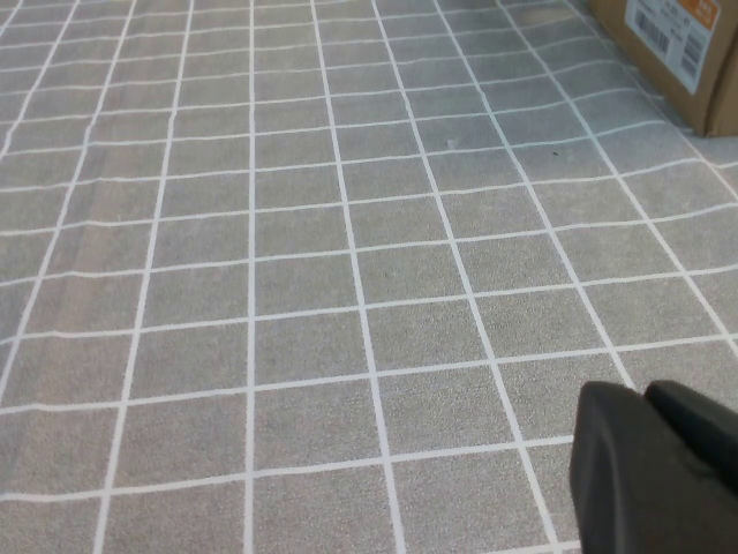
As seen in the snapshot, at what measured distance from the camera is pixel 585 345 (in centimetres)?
28.6

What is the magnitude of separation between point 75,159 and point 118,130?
1.36 inches

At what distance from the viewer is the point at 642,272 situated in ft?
1.04

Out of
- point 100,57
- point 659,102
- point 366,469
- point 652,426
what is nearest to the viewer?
point 652,426

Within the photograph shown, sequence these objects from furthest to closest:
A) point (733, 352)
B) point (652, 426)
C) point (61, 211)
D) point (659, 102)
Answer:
point (659, 102)
point (61, 211)
point (733, 352)
point (652, 426)

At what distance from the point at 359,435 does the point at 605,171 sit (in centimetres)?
21.2

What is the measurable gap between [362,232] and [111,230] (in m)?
0.13

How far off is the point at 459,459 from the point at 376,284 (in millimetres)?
98

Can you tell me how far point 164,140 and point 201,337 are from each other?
0.17m

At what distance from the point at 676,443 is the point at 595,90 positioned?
401 millimetres

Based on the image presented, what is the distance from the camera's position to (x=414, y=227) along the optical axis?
0.35 metres

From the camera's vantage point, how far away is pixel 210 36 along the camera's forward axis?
0.52 m

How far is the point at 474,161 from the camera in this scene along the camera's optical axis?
388 millimetres

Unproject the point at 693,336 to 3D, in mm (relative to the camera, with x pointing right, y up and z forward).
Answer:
(134, -18, 288)

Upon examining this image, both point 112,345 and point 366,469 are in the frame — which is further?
point 112,345

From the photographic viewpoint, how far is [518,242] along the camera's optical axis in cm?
33.5

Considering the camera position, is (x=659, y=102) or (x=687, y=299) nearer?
(x=687, y=299)

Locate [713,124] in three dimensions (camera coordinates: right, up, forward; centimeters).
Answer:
(19.2, 9.3, 39.0)

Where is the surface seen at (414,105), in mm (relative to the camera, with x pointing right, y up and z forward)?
(31, 116, 436)

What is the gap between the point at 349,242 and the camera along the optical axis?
0.34 meters

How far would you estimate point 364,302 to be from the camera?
1.014ft

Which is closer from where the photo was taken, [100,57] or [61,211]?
[61,211]

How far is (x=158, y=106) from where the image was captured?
445 mm
